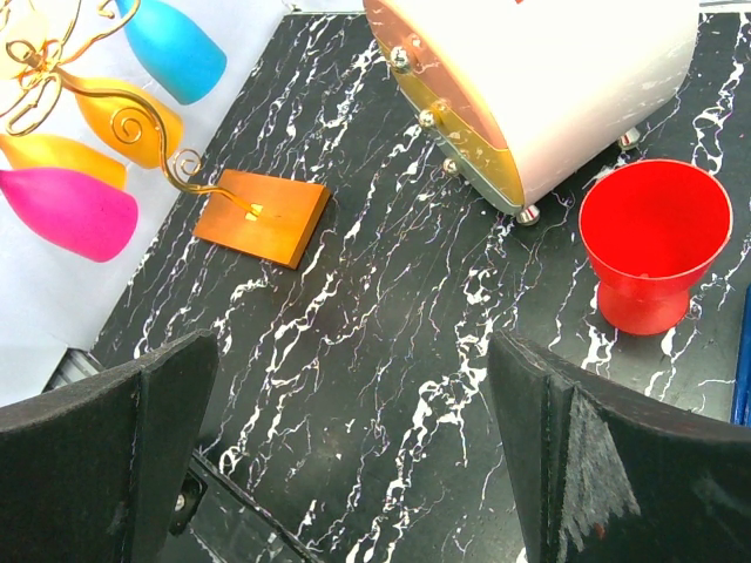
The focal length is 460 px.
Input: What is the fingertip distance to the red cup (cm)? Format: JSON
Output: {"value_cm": 30.7}
